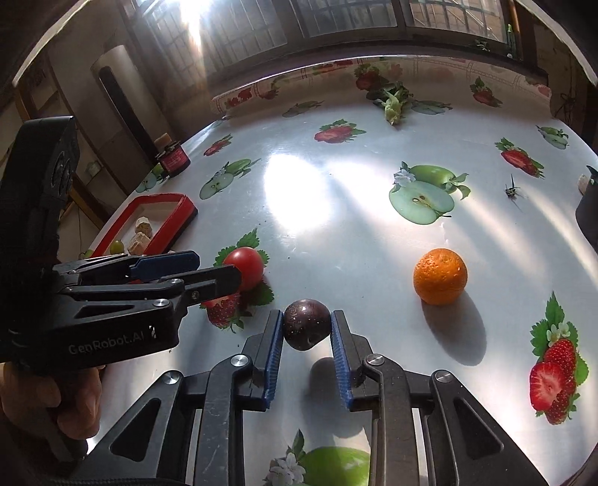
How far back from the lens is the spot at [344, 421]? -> approximately 104 mm
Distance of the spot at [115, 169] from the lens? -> approximately 1387 mm
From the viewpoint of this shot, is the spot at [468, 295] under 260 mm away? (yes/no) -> yes
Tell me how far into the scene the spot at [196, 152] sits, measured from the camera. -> approximately 453 mm
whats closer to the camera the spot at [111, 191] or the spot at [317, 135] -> the spot at [317, 135]
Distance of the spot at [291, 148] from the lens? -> approximately 304 mm
